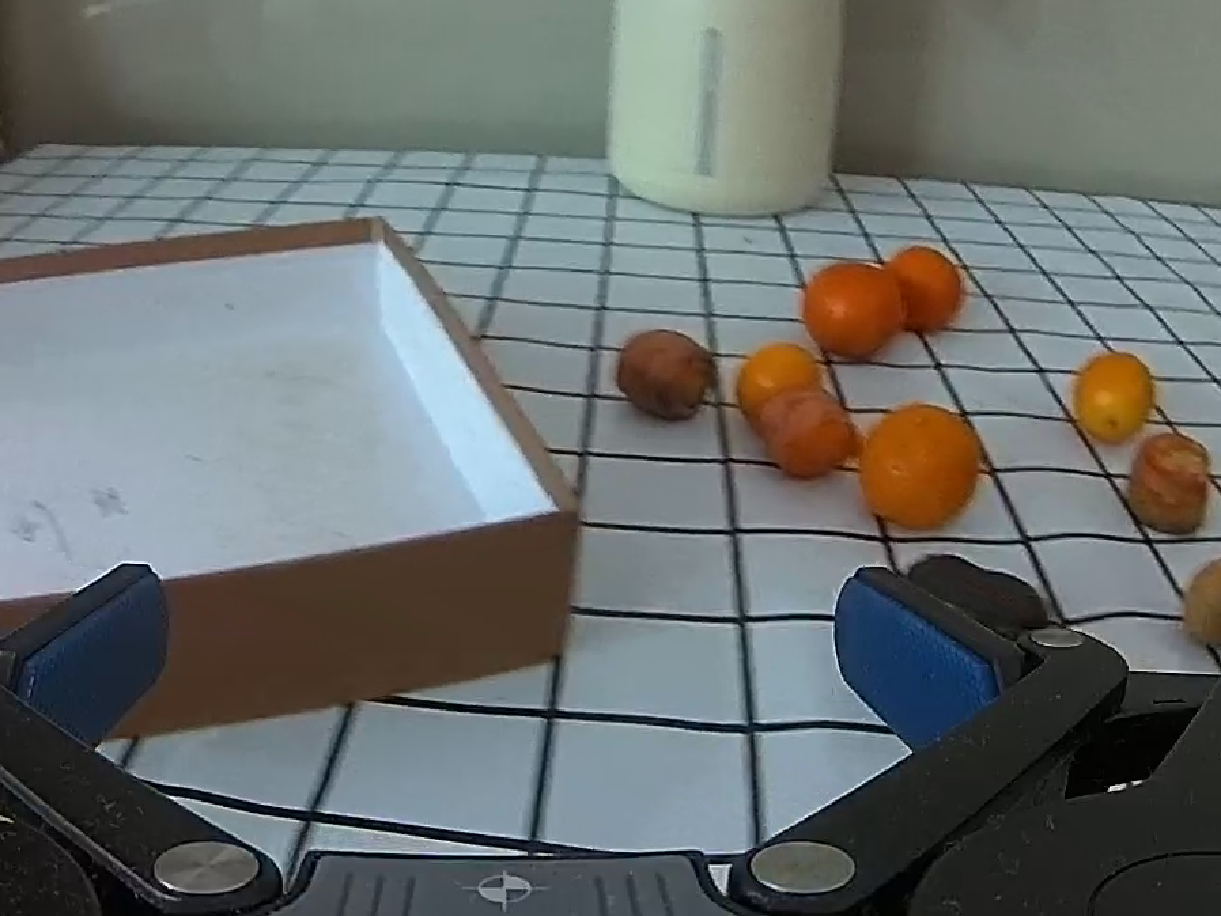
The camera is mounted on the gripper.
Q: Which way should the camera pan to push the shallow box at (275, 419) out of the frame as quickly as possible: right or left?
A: right
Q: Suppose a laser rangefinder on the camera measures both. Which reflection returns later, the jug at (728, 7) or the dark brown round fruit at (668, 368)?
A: the jug
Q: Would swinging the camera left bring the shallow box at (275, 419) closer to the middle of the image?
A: yes
